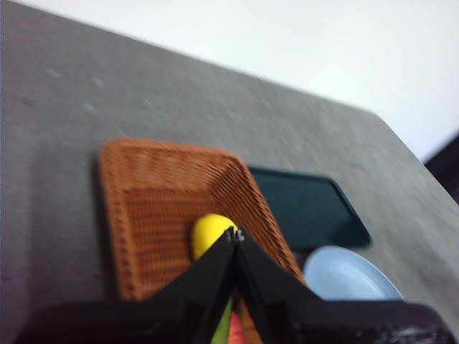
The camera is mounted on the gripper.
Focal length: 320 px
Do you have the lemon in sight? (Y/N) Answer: Y
